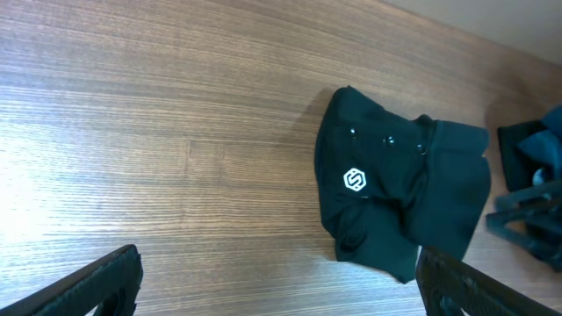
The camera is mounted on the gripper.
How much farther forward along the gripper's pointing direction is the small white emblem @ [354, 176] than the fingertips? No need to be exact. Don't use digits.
twenty centimetres
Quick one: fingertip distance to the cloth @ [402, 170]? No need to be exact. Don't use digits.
twenty-five centimetres
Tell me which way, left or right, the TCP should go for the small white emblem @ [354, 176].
right
